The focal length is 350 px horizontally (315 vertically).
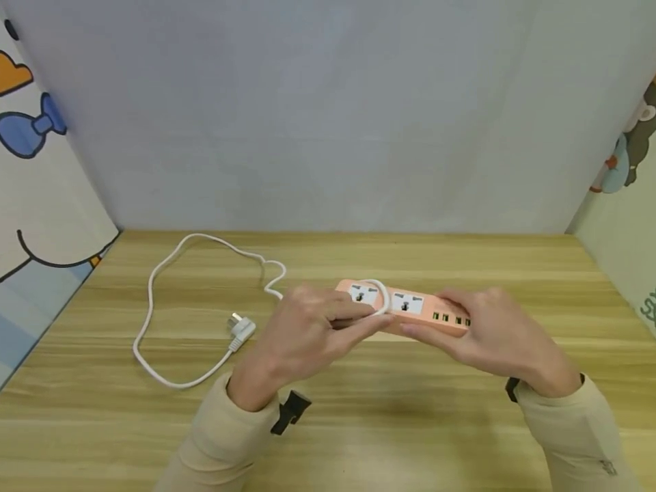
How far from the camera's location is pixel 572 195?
2.332ft

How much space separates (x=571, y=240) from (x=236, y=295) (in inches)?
28.29

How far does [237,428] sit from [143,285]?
49.6 cm

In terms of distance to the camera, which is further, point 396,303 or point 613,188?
point 613,188

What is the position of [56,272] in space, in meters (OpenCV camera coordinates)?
(-0.489, 0.053, 0.629)

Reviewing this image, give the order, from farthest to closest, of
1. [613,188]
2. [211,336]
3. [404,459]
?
1. [613,188]
2. [211,336]
3. [404,459]

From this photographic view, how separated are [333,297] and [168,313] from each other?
411 mm

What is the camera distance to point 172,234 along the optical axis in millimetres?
797

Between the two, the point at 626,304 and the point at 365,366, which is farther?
the point at 626,304

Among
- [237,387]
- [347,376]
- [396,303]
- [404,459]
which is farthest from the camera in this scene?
[347,376]

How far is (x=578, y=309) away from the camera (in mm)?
610

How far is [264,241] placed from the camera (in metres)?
0.746

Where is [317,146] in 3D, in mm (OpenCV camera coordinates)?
(-20, -212, 668)

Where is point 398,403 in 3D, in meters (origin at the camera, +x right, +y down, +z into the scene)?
(0.100, 0.247, 0.494)

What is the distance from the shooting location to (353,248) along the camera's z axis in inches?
28.69

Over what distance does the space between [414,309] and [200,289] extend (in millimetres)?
440

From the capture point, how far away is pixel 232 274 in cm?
68.1

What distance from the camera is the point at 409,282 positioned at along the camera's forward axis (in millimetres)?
648

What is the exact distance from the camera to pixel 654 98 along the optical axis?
0.563m

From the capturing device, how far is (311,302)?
0.968ft

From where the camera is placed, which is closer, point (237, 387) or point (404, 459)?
point (237, 387)

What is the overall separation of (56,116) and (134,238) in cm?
28.7

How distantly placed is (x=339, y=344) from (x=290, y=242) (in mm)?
452
